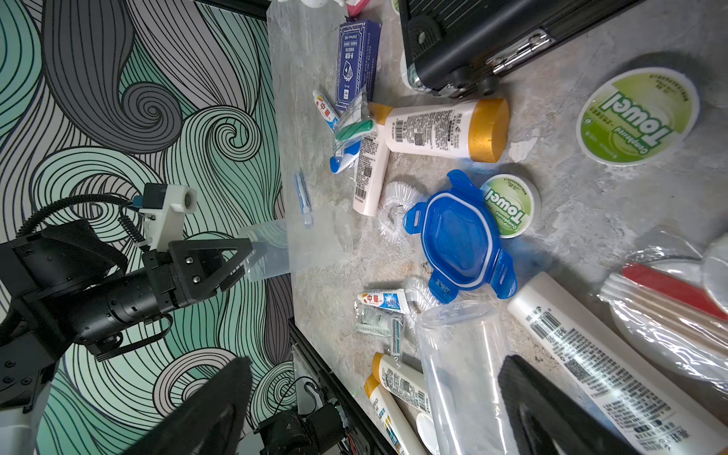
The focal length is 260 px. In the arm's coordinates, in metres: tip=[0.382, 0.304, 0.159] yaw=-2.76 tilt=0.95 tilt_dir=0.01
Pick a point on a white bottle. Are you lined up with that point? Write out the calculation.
White bottle: pixel (658, 418)
Spot straight below the gripper: (533, 282)
Gap right in the picture ≈ 0.066 m
Gap up in the picture ≈ -0.048 m
Picture right, in the arm's axes = (cos(yaw), sin(yaw)) = (cos(-2.76), sin(-2.76)) = (-0.928, -0.372)
Picture up, in the arm's axes = (-sin(yaw), cos(yaw)) = (0.372, -0.928)
Move = gap right × picture right + gap up × picture up = 0.066 × (-0.928, -0.372) + (-0.048) × (0.372, -0.928) = (-0.079, 0.020) m
New position = tip + move = (0.382, 0.304) + (-0.079, 0.020) = (0.303, 0.324) m
Length of the move = √((-0.079)² + 0.020²) = 0.081 m
Lined up (within 0.02 m)? 0.081 ≥ 0.02, so no
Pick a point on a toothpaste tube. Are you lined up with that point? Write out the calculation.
Toothpaste tube: pixel (390, 300)
Spot straight below the gripper: (533, 282)
Gap right in the picture ≈ -0.155 m
Gap up in the picture ≈ -0.072 m
Picture right, in the arm's axes = (cos(yaw), sin(yaw)) = (cos(-2.76), sin(-2.76)) = (-0.928, -0.372)
Picture up, in the arm's axes = (-sin(yaw), cos(yaw)) = (0.372, -0.928)
Move = gap right × picture right + gap up × picture up = -0.155 × (-0.928, -0.372) + (-0.072) × (0.372, -0.928) = (0.117, 0.124) m
New position = tip + move = (0.382, 0.304) + (0.117, 0.124) = (0.499, 0.428) m
Length of the move = √(0.117² + 0.124²) = 0.170 m
Lined up (within 0.02 m)? 0.170 ≥ 0.02, so no
